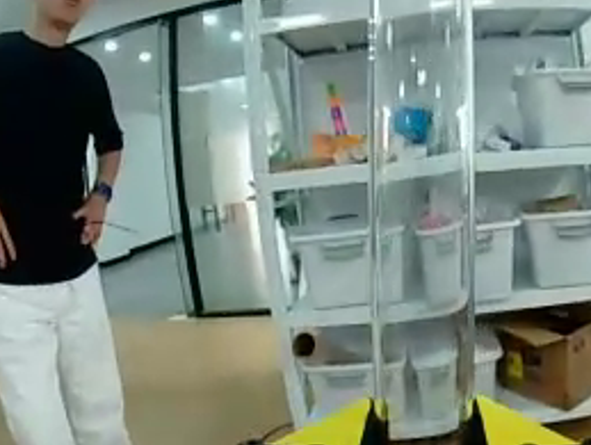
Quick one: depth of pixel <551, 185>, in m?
Its depth is about 1.653 meters.

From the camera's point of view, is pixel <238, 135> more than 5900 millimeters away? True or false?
False

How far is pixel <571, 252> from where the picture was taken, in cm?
The depth is 120.4 centimeters.

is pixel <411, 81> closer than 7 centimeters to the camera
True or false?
False

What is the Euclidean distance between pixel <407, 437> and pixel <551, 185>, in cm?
roughly 183.5 centimeters

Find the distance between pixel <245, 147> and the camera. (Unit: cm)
About 340.4 centimeters from the camera.

